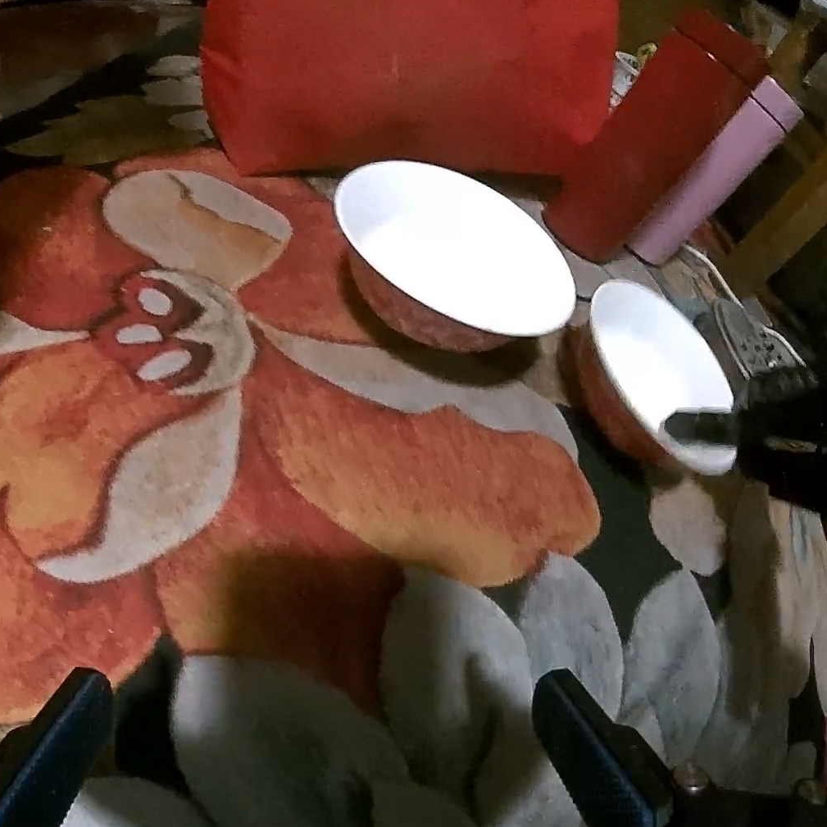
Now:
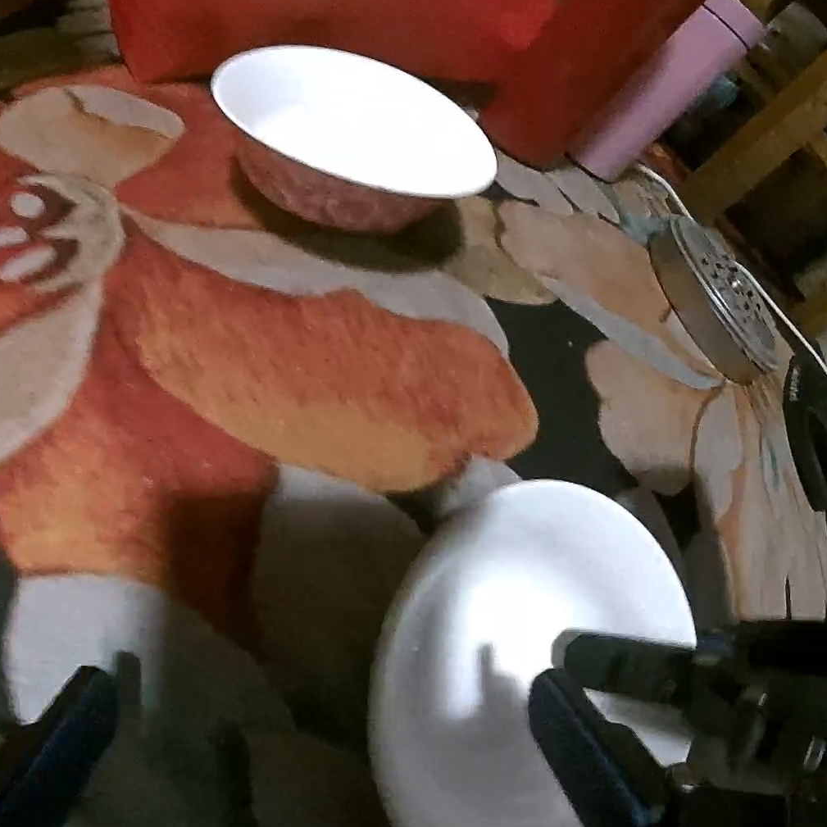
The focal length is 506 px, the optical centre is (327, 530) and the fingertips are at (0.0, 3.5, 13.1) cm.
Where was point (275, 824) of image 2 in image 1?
out of view
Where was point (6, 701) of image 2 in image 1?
[173, 761]
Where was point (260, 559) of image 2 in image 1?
[385, 645]
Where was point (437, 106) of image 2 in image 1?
[522, 228]
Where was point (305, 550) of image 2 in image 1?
[420, 636]
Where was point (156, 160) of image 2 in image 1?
[270, 264]
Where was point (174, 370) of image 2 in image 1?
[312, 481]
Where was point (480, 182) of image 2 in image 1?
[565, 315]
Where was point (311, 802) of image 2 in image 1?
out of view
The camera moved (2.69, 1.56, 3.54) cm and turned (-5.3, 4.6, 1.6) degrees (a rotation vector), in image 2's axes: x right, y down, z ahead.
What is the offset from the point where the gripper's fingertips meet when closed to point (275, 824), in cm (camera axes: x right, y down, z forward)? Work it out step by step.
Match in image 1: out of view, so can't triangulate
Depth by eye ≈ 12.6 cm
Right of the camera ≈ -1.5 cm
Down from the camera ≈ 8.4 cm
Offset = (right, down, depth) - fingertips = (-1.5, 8.4, 12.6) - (0.0, 3.5, 13.1) = (-1.5, 4.9, -0.5) cm
Between the fingers? no
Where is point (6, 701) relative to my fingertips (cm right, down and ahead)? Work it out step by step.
Match in image 1: (173, 761)
Lens distortion: too large to triangulate
Depth by eye ≈ 11.2 cm
Right of the camera ≈ -8.8 cm
Down from the camera ≈ 4.7 cm
Offset = (right, down, depth) - fingertips = (-8.8, 4.7, 11.2) - (0.0, 3.5, 13.1) = (-8.8, 1.2, -1.9) cm
Between the fingers? no
